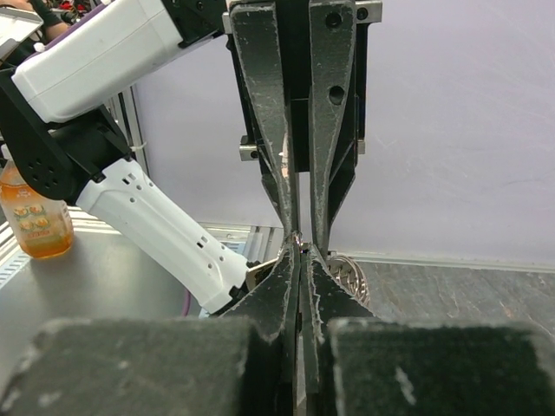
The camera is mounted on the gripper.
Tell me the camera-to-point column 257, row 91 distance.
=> 7.1 inches, roughly.
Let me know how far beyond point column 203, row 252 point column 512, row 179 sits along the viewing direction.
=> Something like 9.3 inches.
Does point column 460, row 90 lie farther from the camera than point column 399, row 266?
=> No
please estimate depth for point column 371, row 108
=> Roughly 24.7 inches.
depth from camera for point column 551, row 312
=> Somewhere near 23.1 inches.
